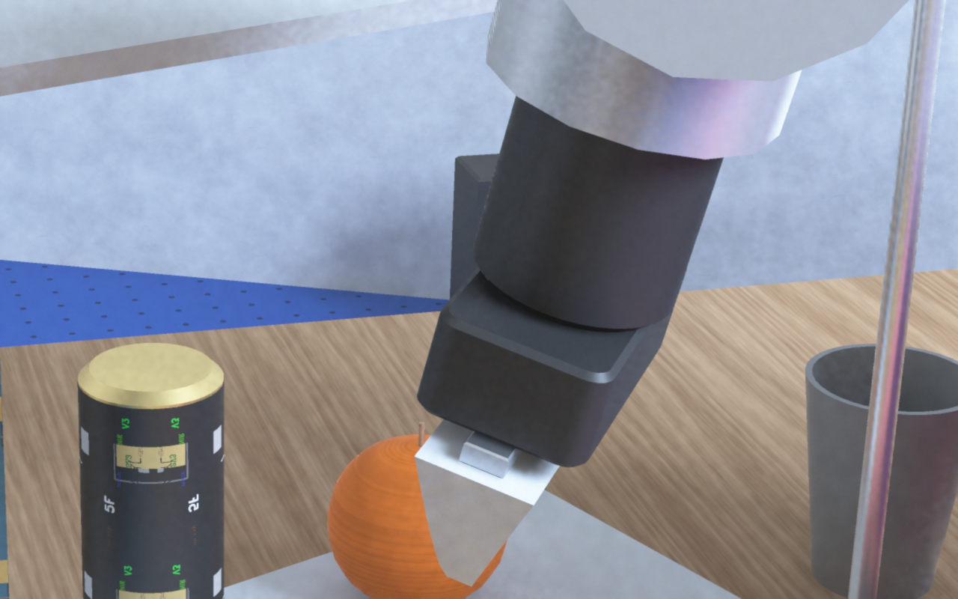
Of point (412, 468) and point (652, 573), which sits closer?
point (412, 468)

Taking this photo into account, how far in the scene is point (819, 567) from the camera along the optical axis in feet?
3.349

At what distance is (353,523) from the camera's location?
941 mm

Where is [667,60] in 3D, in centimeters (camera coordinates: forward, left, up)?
(51.1, -4.1, 5.2)

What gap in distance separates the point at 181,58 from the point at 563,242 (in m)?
0.137

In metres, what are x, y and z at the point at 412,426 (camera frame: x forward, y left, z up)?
(1.159, 0.033, -0.063)

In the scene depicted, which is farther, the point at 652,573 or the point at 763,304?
the point at 763,304

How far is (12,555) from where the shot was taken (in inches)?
40.09

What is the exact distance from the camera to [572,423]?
569 millimetres

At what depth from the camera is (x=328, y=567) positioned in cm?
100.1

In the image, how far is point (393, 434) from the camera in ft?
3.770

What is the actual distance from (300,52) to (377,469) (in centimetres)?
236.8

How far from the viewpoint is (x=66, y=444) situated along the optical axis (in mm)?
1124

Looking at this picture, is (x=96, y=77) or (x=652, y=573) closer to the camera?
(x=96, y=77)

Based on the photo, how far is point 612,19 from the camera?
1.664 ft

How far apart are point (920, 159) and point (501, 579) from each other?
0.266 m

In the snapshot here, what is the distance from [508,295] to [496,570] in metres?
0.439
